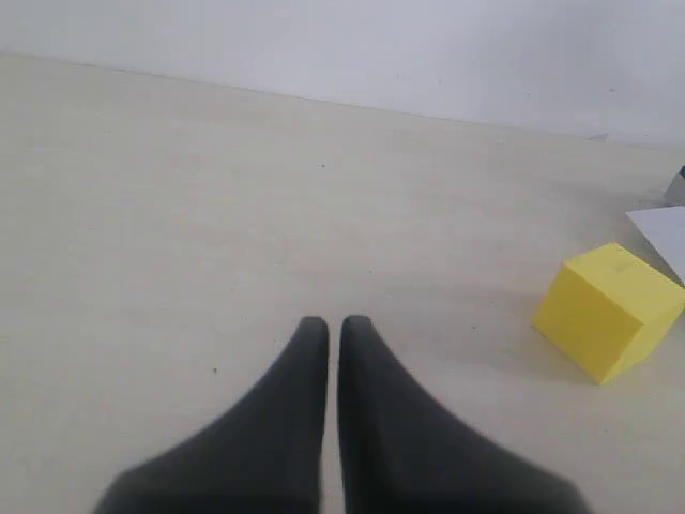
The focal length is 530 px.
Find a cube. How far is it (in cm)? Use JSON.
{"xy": [608, 311], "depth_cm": 33.1}
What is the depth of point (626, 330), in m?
0.324
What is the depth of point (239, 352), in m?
0.330
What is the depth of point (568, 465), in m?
0.299
